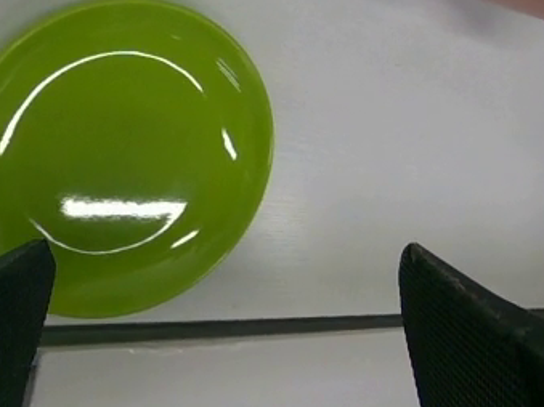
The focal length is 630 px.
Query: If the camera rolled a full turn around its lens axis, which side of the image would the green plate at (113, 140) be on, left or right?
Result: left
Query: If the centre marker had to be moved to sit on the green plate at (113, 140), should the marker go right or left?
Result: left
